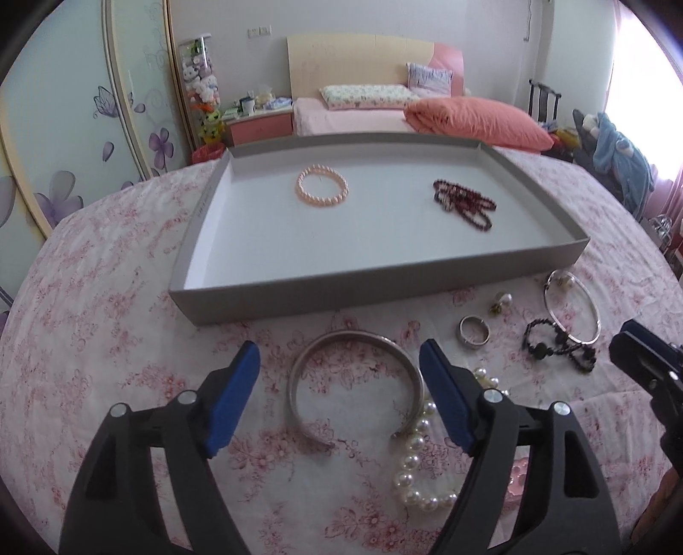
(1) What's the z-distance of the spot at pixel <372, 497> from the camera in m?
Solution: 0.089 m.
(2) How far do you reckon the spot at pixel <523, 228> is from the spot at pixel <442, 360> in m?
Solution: 0.200 m.
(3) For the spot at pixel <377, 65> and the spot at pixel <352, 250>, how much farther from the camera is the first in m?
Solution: 1.340 m.
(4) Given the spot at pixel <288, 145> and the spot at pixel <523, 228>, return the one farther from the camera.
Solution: The spot at pixel <288, 145>.
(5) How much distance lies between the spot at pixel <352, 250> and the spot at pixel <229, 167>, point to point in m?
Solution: 0.179 m.
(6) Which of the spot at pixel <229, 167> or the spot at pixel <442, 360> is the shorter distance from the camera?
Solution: The spot at pixel <442, 360>.
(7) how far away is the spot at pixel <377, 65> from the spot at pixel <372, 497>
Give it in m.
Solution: 2.285 m.
